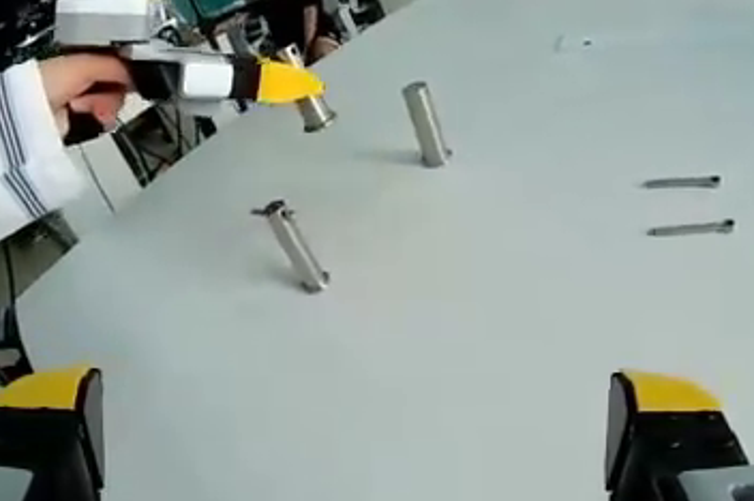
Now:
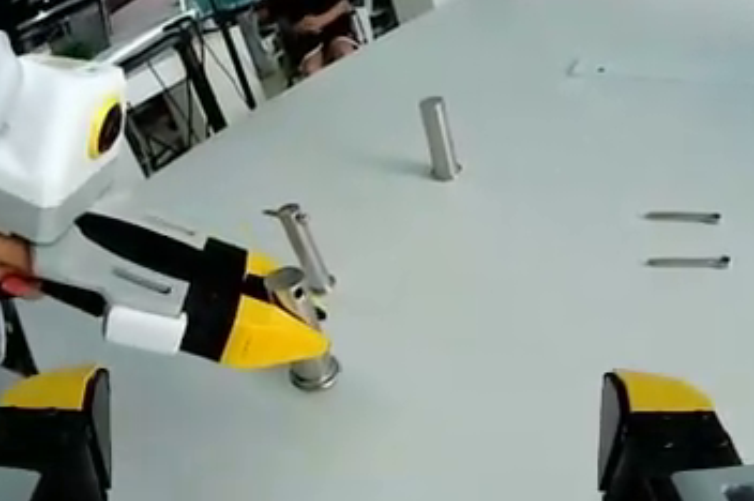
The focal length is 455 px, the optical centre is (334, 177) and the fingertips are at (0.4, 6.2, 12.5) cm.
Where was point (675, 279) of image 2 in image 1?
[676, 248]
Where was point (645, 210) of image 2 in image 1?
[641, 179]
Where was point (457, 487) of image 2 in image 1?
[465, 483]
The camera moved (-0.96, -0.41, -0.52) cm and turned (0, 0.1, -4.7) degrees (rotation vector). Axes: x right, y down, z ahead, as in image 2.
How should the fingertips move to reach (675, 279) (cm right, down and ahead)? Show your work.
In image 1: (676, 248)
Lens distortion: too large to triangulate
Estimated depth: about 19.0 cm
Right of the camera: about 18.4 cm
Down from the camera: about 5.5 cm
Offset = (right, down, depth) - fingertips = (18.4, 5.5, 19.0) - (0.4, 6.2, 12.5) = (18.0, -0.7, 6.5) cm
Would closing now pinch that exact spot? no
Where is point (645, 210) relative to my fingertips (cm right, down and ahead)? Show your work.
In image 1: (641, 179)
Lens distortion: too large to triangulate
Estimated depth: about 24.2 cm
Right of the camera: about 20.0 cm
Down from the camera: about 2.2 cm
Offset = (right, down, depth) - fingertips = (20.0, 2.2, 24.2) - (0.4, 6.2, 12.5) = (19.6, -4.0, 11.7) cm
Would closing now pinch that exact spot? no
